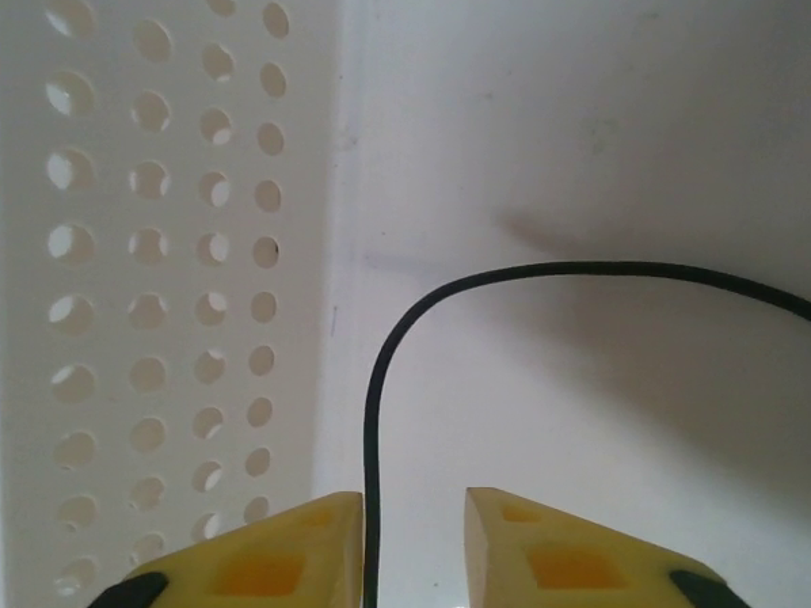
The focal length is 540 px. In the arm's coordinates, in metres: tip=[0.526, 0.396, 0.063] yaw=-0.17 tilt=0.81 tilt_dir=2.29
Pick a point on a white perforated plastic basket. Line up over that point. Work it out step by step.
White perforated plastic basket: pixel (227, 178)
Going straight down, the gripper lands at: (518, 470)
Error right in the picture ≈ -0.060 m
Error up in the picture ≈ 0.071 m
Picture right, in the arm's axes = (cos(yaw), sin(yaw)) = (cos(-0.17), sin(-0.17)) = (0.986, -0.169)
Picture up, in the arm's axes = (-sin(yaw), cos(yaw)) = (0.169, 0.986)
Move = error right × picture right + error up × picture up = -0.060 × (0.986, -0.169) + 0.071 × (0.169, 0.986) = (-0.047, 0.080) m
Target = tip + move = (0.526, 0.396) + (-0.047, 0.080) = (0.479, 0.476) m
Length of the move = √((-0.047)² + 0.080²) = 0.093 m
Lined up before moving (within 0.02 m)? 0.093 ≥ 0.02, so no
